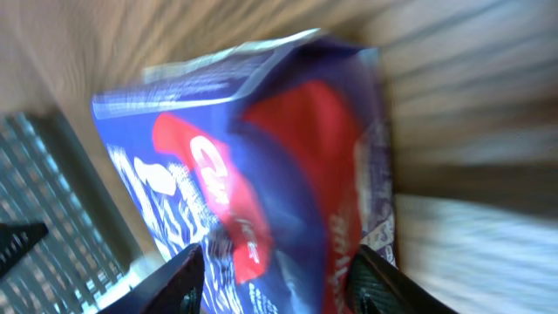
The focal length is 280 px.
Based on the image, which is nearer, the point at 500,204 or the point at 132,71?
the point at 500,204

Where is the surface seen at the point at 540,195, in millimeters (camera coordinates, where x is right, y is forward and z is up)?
(70, 75, -11)

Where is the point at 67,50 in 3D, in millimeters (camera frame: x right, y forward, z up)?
(-220, 295, 111)

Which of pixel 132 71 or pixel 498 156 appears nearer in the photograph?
pixel 498 156

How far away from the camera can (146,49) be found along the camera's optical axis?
181 millimetres

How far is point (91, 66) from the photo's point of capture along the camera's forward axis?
0.268 meters

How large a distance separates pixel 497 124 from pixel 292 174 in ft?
0.184

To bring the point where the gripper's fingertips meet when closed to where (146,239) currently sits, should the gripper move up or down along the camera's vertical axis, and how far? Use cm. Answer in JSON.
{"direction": "down", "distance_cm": 10.0}

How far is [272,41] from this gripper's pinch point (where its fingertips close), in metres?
0.081

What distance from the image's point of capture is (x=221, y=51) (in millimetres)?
134

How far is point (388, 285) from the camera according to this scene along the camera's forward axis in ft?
0.216

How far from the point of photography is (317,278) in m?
0.078

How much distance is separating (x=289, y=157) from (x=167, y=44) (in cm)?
13.0

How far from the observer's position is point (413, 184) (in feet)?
0.321

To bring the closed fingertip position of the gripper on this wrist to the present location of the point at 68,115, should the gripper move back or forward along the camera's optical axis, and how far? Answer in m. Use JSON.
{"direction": "forward", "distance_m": 0.348}

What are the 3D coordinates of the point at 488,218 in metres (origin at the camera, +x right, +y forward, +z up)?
(0.065, 0.086, -0.019)

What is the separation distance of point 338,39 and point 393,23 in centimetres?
1.8

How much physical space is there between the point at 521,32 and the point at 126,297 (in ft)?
0.346

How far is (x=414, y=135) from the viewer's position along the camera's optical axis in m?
0.090

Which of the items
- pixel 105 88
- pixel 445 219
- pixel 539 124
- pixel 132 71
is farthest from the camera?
pixel 105 88

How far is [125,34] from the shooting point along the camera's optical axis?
0.192 metres

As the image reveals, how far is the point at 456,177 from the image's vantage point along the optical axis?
0.087 metres

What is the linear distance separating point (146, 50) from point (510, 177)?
19.6cm

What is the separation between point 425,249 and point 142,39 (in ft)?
0.637

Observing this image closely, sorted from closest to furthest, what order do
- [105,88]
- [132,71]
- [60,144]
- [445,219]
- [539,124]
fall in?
[539,124] → [445,219] → [132,71] → [105,88] → [60,144]

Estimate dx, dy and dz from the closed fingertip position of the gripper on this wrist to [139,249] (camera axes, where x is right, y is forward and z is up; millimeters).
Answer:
(-274, 465, -152)
